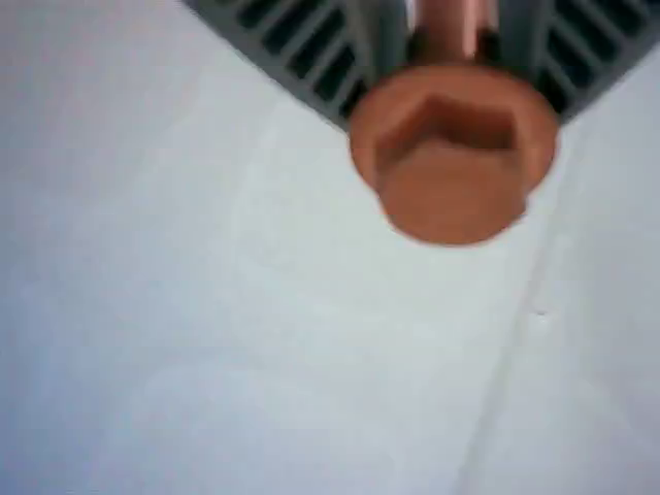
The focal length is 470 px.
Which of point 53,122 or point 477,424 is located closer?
point 53,122

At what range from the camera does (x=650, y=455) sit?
0.801 feet

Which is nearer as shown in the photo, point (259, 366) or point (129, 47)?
point (129, 47)

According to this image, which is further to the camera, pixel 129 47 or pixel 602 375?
pixel 602 375

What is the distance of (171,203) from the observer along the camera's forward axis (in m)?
0.183

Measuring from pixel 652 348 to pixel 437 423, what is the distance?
10.4 cm

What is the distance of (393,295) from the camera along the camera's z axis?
20.2cm

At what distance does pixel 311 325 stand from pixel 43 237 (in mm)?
116

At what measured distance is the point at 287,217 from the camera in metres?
0.186

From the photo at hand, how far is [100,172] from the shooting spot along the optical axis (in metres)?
0.178

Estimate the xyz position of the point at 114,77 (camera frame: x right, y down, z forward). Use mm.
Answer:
(-70, -56, 163)

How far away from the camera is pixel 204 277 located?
198mm

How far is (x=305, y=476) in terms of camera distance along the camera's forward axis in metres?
0.251

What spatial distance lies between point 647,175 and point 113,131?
0.654ft

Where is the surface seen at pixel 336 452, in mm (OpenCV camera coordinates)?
(9, 109, 243)

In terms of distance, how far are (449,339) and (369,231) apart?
0.216 ft

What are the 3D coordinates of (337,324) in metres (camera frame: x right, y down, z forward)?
(0.008, 0.037, 0.208)

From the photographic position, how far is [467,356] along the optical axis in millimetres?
216

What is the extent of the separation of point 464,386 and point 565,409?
2.10 inches

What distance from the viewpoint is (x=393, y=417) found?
233 mm

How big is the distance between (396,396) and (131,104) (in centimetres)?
17.2
